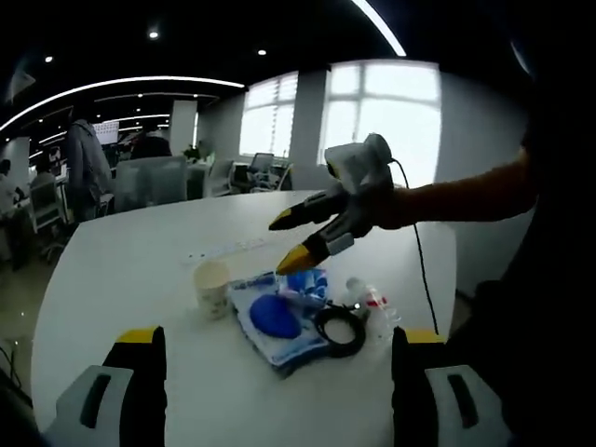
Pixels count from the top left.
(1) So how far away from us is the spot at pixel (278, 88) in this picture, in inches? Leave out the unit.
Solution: 122
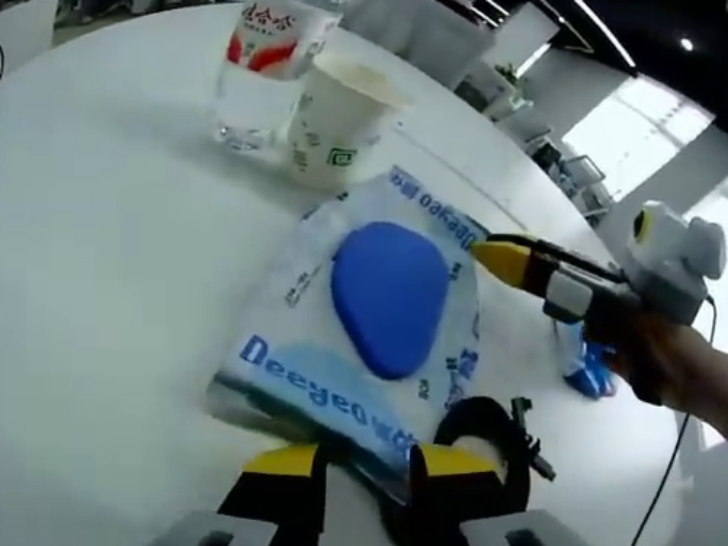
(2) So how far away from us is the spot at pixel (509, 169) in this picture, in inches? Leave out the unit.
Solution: 17
